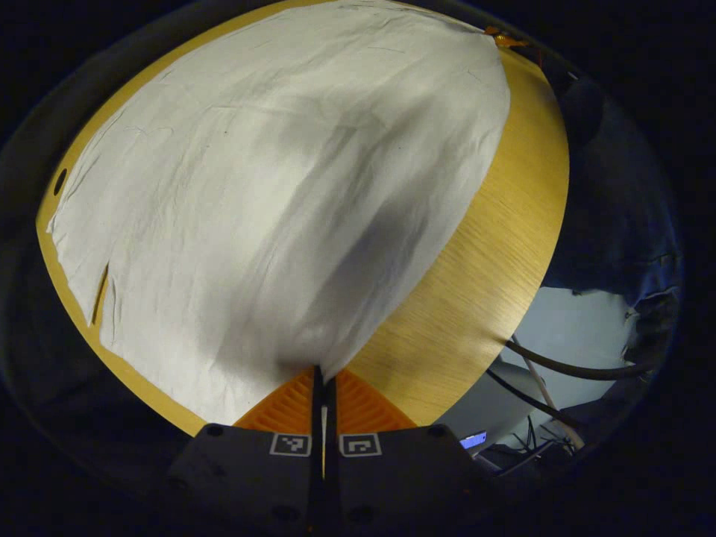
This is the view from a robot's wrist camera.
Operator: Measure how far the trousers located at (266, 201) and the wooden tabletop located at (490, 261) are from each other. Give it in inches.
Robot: approx 5.6 inches
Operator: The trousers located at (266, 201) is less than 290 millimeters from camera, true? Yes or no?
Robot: yes
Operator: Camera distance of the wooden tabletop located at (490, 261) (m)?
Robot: About 0.134 meters from the camera.
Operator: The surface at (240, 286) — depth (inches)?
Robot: The camera is 5.3 inches from the surface at (240, 286).
